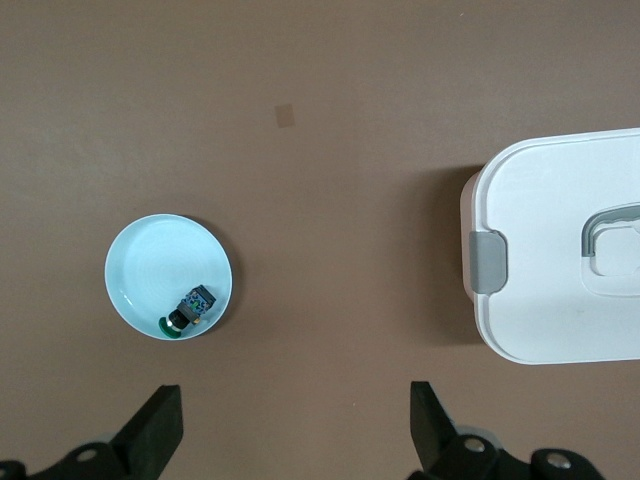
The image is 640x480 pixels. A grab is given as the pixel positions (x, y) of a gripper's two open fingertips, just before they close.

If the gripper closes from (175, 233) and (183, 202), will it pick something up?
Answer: Yes

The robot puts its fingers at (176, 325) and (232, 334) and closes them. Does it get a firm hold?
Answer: No

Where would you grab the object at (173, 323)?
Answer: [[180, 290], [206, 336]]

